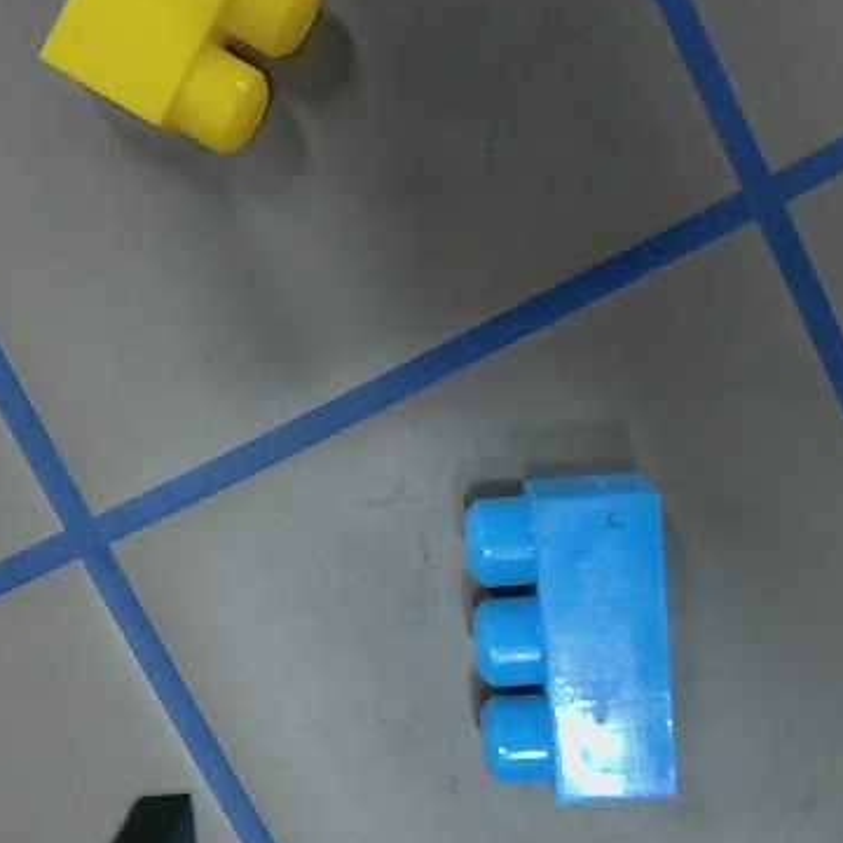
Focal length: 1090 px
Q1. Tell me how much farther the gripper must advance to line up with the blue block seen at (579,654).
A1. 0.163 meters

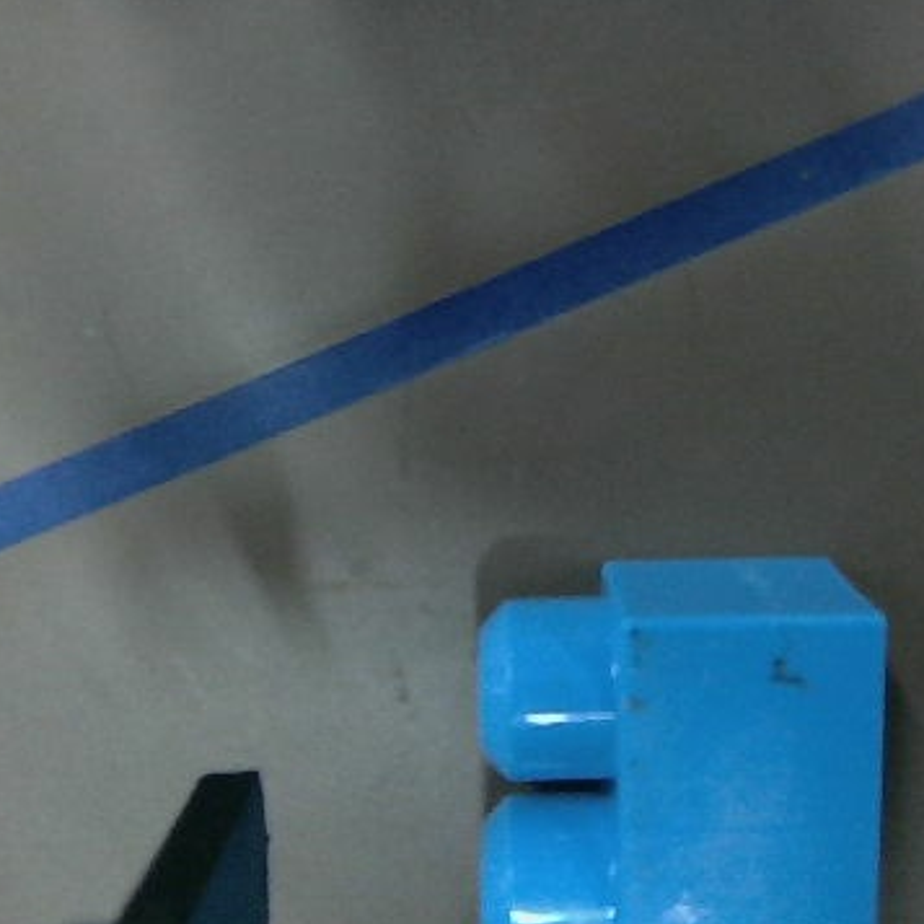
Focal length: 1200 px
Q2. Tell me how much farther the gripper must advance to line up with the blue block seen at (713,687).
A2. 0.010 meters

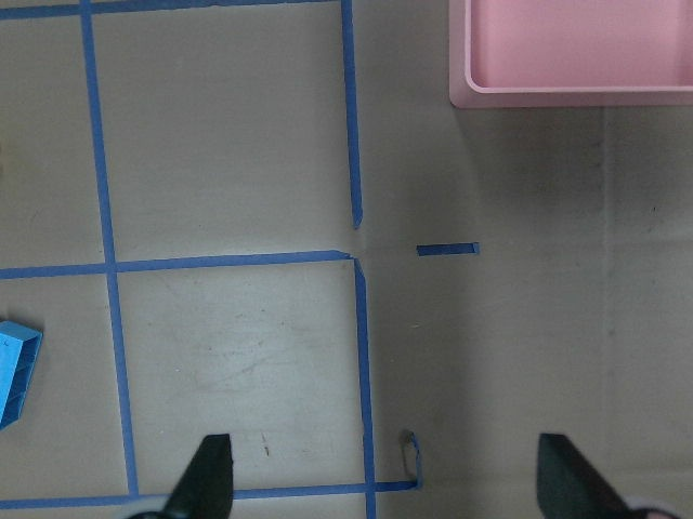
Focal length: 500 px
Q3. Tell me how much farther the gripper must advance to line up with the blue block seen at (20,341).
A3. 0.297 meters

